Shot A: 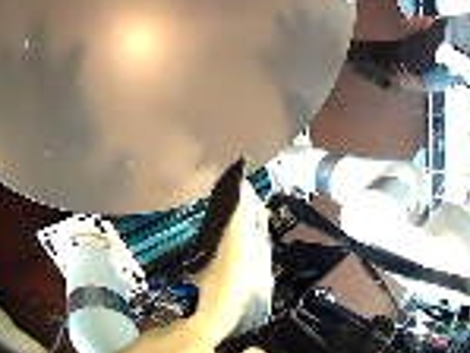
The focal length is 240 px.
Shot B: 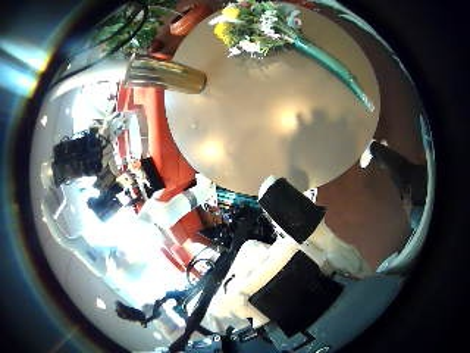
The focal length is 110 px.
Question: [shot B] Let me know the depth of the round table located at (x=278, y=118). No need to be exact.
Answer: Approximately 28cm.

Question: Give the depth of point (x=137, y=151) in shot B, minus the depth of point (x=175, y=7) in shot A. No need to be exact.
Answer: 139cm.

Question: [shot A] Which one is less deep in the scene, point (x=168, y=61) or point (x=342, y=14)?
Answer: Point (x=168, y=61).

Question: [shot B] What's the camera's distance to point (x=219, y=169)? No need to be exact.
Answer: Approximately 44cm.

